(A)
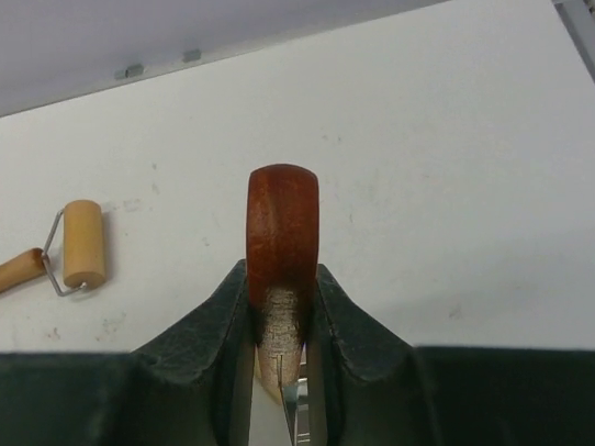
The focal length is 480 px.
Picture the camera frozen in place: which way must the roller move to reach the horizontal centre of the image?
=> right
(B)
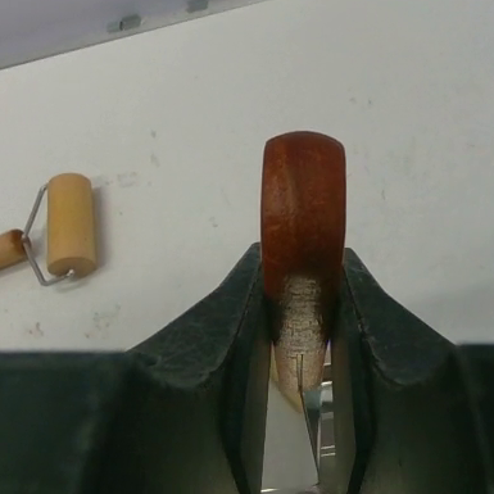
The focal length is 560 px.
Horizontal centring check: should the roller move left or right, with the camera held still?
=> right
